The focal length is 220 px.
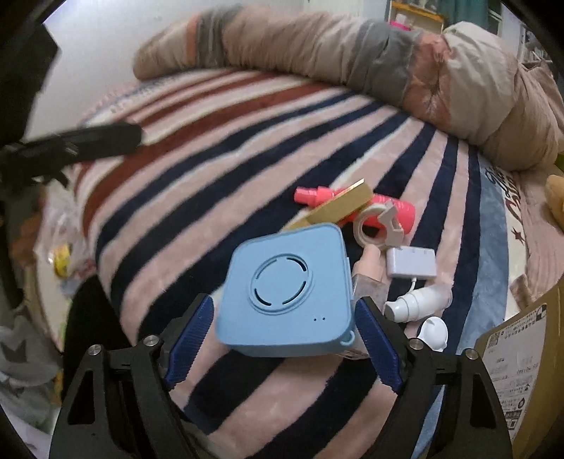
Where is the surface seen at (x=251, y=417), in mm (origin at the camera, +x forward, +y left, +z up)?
(109, 20, -118)

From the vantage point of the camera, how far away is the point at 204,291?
0.16 meters

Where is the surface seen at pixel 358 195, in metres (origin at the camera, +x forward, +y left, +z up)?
(0.166, -0.062, 0.037)

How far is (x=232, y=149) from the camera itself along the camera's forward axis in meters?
0.26

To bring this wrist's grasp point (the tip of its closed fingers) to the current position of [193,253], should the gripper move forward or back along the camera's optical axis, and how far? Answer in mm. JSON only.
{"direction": "forward", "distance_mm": 48}

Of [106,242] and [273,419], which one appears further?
[106,242]

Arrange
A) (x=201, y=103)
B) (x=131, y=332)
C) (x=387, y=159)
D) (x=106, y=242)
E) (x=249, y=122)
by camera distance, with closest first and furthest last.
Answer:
1. (x=131, y=332)
2. (x=106, y=242)
3. (x=387, y=159)
4. (x=249, y=122)
5. (x=201, y=103)

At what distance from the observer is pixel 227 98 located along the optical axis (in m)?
0.38

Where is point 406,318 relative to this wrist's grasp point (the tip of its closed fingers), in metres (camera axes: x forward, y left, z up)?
(0.008, -0.094, -0.022)

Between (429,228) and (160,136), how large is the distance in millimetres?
413

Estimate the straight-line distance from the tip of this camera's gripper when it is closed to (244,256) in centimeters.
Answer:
3.9

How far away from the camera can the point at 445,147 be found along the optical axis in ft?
1.07

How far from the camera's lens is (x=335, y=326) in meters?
0.09

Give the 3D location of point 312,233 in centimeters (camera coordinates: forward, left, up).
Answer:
(13.5, -1.9, 0.4)

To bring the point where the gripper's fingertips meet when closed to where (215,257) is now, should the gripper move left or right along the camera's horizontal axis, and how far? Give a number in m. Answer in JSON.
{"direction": "left", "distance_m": 0.056}

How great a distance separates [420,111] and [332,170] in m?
0.38

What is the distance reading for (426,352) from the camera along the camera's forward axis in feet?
0.20

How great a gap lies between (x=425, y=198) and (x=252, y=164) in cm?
22.1

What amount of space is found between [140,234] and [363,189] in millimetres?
214

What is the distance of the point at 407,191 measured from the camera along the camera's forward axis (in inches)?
9.11

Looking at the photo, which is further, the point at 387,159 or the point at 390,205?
the point at 387,159

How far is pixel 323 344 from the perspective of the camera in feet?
0.31

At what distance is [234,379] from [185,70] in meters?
0.94

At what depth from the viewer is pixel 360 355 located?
11.8 cm

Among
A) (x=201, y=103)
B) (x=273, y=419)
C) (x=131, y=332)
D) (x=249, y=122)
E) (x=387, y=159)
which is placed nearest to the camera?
(x=273, y=419)

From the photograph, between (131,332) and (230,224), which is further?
(230,224)

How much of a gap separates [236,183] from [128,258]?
13.9 cm
